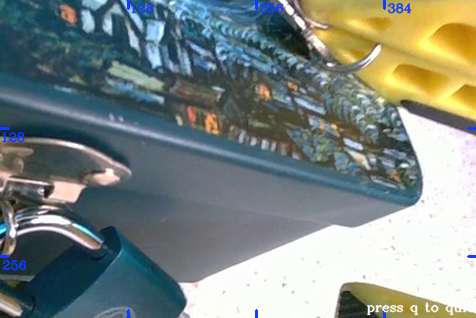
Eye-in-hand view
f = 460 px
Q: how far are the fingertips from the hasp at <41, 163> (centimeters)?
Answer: 5.2 centimeters.
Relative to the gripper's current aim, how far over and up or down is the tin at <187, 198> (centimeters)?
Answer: 0.1 centimeters right, then 3.1 centimeters up.
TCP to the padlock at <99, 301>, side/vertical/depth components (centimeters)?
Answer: 1.4 centimeters left, then 1.4 centimeters up, then 1.2 centimeters back.
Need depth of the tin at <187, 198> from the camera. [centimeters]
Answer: 7.2 centimeters.
